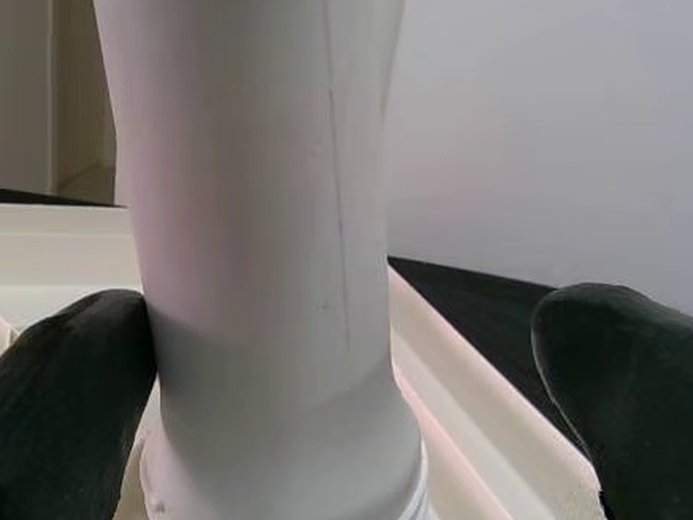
how far away is the point at <213, 62> from the camera in this shot ~7.1 centimetres.
Which has the larger distance to the camera, the point at <539, 206> or the point at <343, 172>? The point at <539, 206>.
Say the depth of the point at <427, 105>. ~40.6 centimetres.
For the point at <219, 154> and the point at <462, 286>, which is farther from the camera? The point at <462, 286>.
